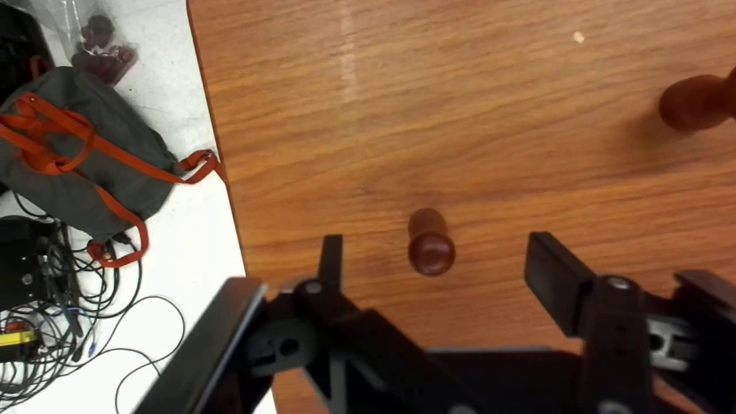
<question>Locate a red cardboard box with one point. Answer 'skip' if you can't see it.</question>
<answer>skip</answer>
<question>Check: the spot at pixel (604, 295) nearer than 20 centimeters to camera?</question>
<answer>yes</answer>
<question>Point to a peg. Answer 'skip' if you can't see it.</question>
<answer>(429, 248)</answer>
